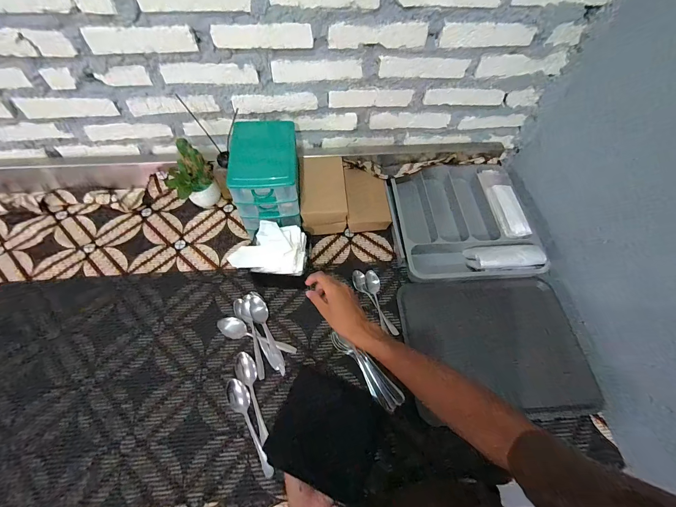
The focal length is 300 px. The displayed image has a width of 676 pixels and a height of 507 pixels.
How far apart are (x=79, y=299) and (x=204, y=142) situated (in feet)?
1.489

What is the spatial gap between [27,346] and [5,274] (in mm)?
211

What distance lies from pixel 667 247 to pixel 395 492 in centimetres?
63.3

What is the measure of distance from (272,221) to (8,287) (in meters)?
0.601

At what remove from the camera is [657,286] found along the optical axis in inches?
21.52

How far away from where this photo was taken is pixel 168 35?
54.9 centimetres

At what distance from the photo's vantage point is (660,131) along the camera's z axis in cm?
53.8

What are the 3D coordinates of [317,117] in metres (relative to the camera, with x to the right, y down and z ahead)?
(-0.050, -0.328, 0.727)

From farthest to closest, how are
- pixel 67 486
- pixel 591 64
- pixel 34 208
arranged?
pixel 34 208 > pixel 591 64 > pixel 67 486

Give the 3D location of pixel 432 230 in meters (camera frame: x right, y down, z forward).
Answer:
(0.241, -0.059, 0.768)

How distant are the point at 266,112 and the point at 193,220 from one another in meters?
0.328

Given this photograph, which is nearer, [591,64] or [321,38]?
[321,38]

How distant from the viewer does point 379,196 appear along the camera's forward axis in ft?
2.617

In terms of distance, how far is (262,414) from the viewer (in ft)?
1.839

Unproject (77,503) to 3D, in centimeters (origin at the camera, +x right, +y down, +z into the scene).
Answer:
(-41.8, 40.2, 48.5)

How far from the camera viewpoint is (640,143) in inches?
22.78

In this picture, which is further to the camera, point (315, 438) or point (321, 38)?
point (321, 38)

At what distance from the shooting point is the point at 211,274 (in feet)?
2.296

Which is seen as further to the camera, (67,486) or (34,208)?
(34,208)

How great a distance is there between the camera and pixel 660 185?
1.797 ft

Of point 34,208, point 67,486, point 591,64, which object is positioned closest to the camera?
point 67,486

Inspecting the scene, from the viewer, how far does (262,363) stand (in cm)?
60.5

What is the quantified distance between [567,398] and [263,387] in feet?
1.929
